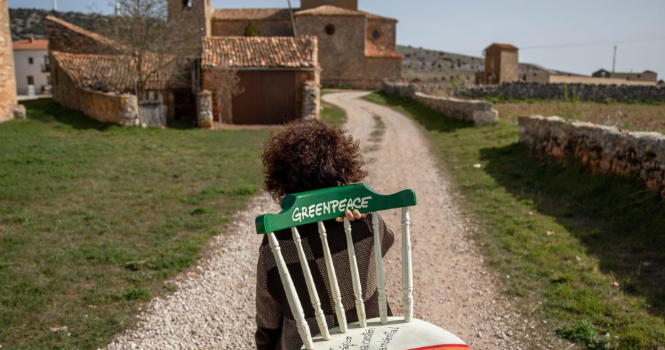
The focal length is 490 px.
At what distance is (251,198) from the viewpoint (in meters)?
7.95

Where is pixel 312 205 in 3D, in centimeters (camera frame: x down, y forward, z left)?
(12, 187, 7)

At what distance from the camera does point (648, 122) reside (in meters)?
11.1

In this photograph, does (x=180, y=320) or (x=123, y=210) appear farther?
(x=123, y=210)

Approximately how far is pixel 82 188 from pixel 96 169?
1.51 metres

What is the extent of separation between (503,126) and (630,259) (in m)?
9.62

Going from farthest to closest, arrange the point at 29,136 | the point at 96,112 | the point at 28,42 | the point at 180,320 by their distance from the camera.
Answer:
1. the point at 28,42
2. the point at 96,112
3. the point at 29,136
4. the point at 180,320

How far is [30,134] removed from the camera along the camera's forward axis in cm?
1392

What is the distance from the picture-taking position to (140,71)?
18652 millimetres

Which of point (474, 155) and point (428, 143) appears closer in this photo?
point (474, 155)

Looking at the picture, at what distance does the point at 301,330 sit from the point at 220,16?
43.9m

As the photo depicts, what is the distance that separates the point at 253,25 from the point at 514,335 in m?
38.3

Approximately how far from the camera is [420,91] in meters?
26.4

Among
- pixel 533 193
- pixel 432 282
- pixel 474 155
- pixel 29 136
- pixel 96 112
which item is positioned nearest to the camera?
pixel 432 282

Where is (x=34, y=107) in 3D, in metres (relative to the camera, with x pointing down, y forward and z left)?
(-2.90, 21.25, 12.88)

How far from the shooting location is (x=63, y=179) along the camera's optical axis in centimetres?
867

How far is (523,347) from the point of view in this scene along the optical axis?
3.65 meters

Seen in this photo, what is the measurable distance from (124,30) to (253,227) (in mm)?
14917

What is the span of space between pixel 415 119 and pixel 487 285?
51.0 ft

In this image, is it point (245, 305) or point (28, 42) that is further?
point (28, 42)

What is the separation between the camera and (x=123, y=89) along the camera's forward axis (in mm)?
19097

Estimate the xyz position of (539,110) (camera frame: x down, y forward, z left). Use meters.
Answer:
(-2.55, 19.23, -8.21)

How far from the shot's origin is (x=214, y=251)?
565 cm
